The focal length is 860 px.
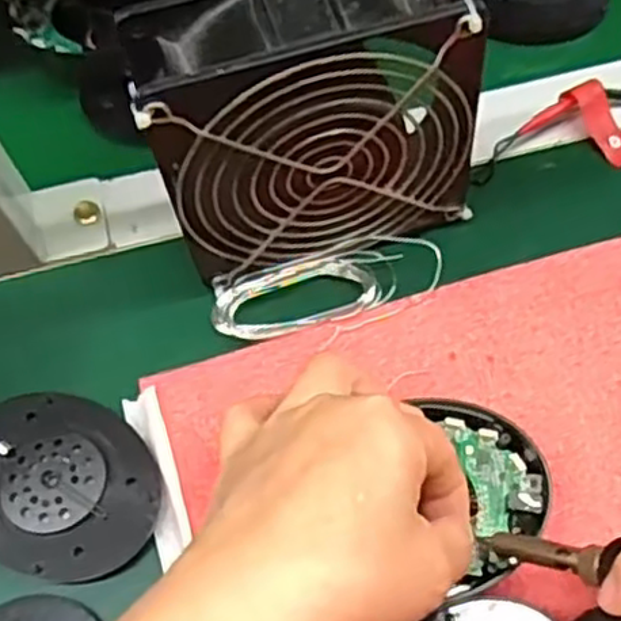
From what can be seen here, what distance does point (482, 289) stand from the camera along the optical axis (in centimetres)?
36.4

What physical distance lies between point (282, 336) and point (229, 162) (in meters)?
0.082

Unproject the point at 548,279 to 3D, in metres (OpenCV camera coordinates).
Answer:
(0.101, -0.013, 0.363)

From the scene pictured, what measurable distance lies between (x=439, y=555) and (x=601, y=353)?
143 mm

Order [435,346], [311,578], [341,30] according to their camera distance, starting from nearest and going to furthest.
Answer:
1. [311,578]
2. [341,30]
3. [435,346]

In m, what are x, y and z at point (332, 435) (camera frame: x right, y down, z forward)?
(0.006, 0.036, 0.243)

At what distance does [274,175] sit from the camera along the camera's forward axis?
0.326m

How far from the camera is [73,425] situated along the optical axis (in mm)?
352

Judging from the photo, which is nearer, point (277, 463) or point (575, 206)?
point (277, 463)

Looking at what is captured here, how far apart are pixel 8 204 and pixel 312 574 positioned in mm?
228

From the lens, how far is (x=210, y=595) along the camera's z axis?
0.212m

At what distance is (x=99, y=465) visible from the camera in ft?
1.122

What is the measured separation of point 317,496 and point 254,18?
163 millimetres

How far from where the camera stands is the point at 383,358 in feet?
1.156

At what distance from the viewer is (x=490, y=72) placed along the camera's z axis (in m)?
0.596

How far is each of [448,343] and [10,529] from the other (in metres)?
0.187

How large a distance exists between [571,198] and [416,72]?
0.128 m

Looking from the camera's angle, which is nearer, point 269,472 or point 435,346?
point 269,472

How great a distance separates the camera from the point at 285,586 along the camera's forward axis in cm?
20.9

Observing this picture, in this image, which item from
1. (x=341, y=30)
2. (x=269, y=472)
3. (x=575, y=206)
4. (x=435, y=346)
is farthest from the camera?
(x=575, y=206)

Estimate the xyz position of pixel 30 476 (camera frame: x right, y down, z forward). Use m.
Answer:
(-0.109, 0.065, 0.340)

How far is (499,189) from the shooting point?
0.398 meters

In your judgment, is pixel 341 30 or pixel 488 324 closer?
pixel 341 30
